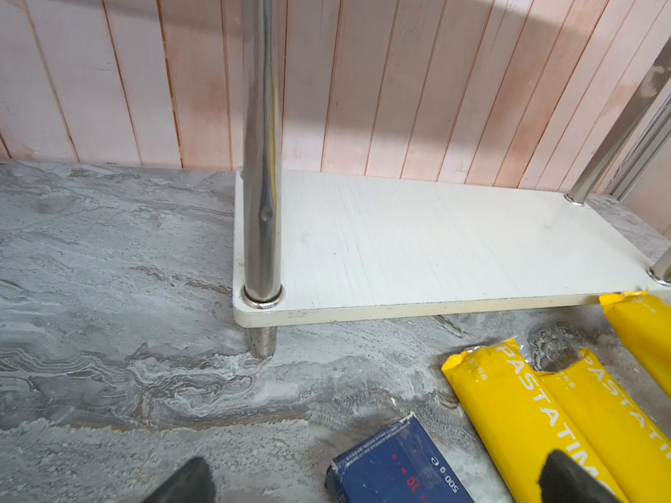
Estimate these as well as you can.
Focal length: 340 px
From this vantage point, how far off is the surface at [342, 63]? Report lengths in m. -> About 0.492 m
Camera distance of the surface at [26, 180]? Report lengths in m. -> About 0.419 m
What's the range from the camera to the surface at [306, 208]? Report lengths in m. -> About 0.347 m
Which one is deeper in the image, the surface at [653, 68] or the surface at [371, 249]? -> The surface at [653, 68]
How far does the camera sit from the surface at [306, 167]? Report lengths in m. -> About 0.568 m
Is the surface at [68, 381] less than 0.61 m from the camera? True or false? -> True
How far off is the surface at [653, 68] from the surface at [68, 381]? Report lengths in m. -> About 0.658 m
